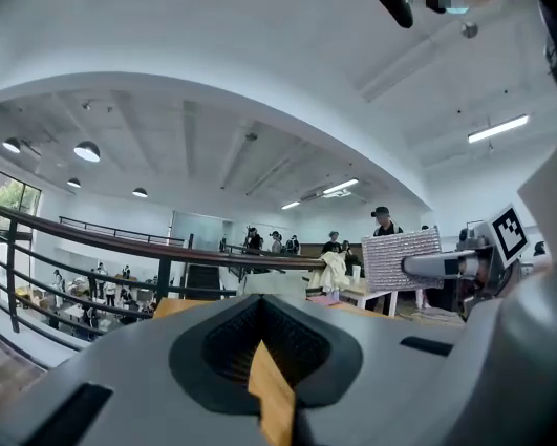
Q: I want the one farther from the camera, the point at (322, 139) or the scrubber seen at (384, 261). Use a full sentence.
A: Ranking the point at (322, 139) and the scrubber seen at (384, 261) by depth, the farther comes out as the point at (322, 139).
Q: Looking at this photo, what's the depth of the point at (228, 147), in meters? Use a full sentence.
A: The point at (228, 147) has a depth from the camera of 3.555 m.
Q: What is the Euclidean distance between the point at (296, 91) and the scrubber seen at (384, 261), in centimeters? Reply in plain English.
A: Straight-line distance, the point at (296, 91) to the scrubber seen at (384, 261): 176.0 cm.
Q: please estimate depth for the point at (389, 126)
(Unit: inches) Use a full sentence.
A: The distance between the lens and the point at (389, 126) is 93.1 in.
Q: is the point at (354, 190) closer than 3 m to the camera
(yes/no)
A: No
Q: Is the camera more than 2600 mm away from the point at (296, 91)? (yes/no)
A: No
